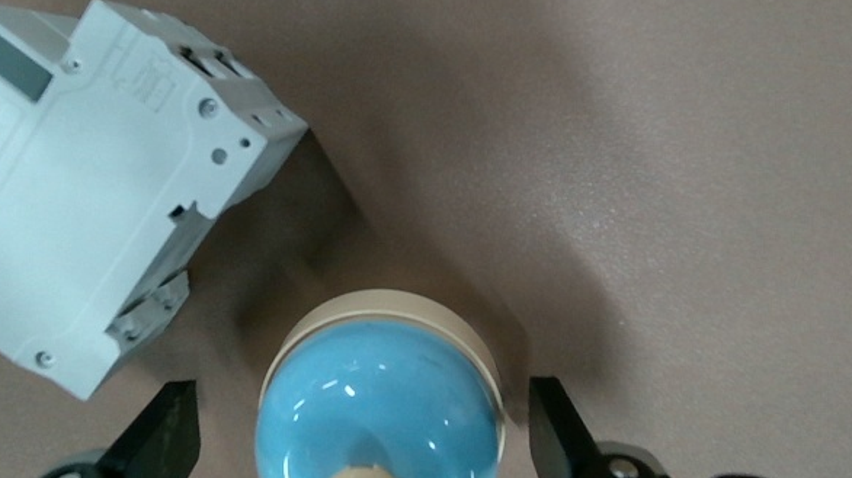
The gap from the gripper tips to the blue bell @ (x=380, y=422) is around 4.8cm.
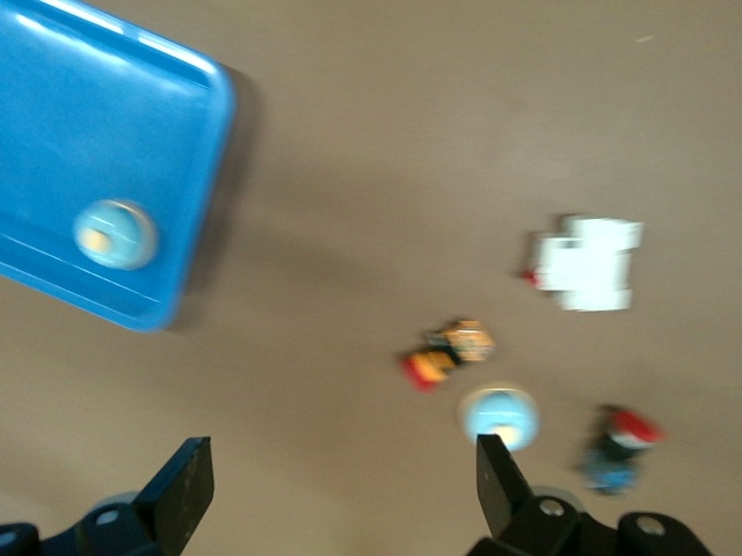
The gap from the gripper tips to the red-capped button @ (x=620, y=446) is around 34.9cm.
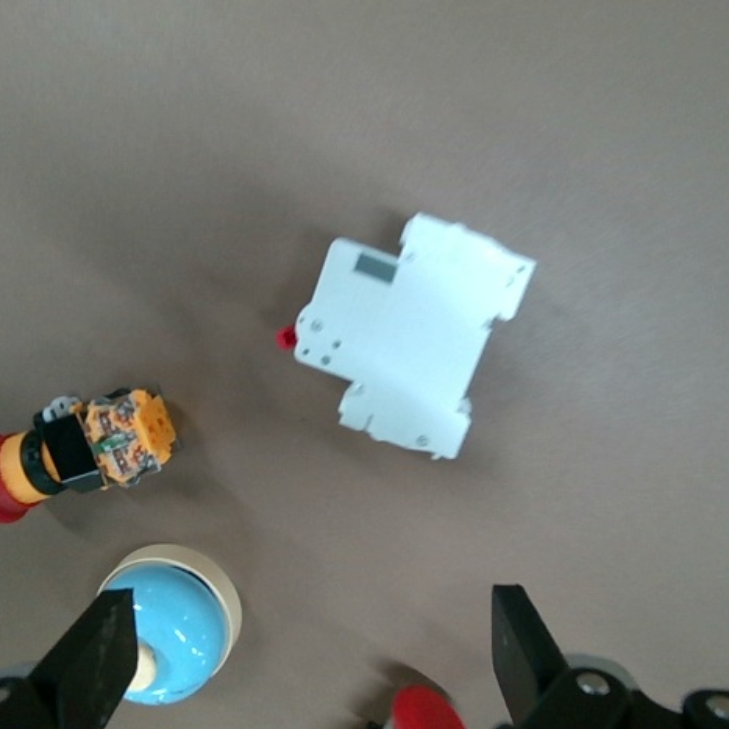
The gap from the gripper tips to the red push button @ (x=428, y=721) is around 12.1cm.
